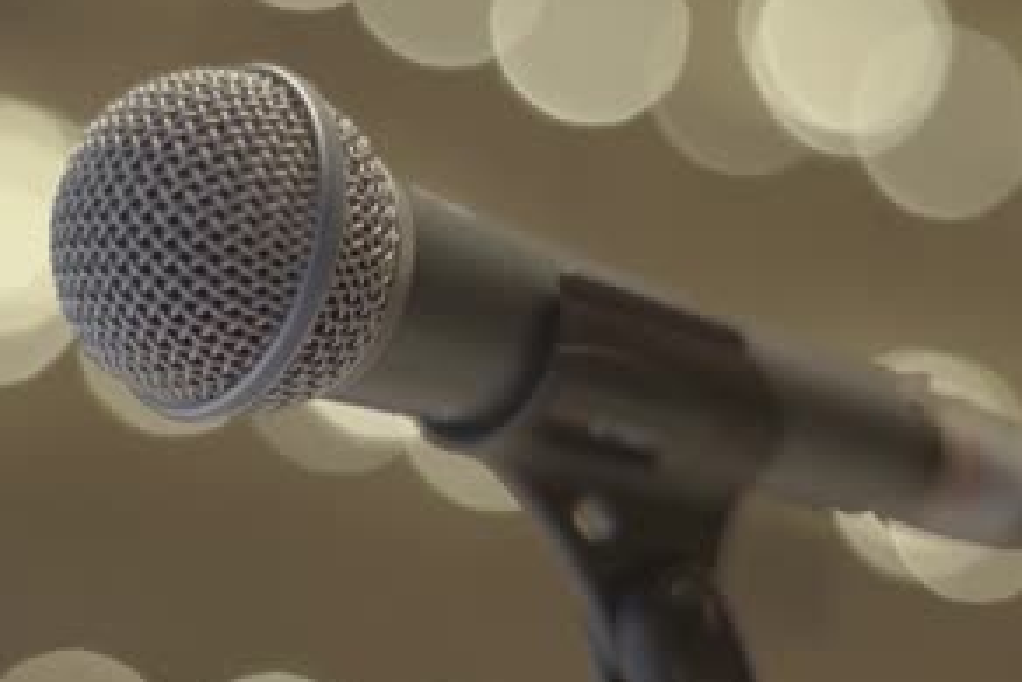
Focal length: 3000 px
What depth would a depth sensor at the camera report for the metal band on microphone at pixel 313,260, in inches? 16.6
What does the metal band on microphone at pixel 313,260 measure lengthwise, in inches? 1.7
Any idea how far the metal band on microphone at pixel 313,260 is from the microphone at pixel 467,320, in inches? 1.3
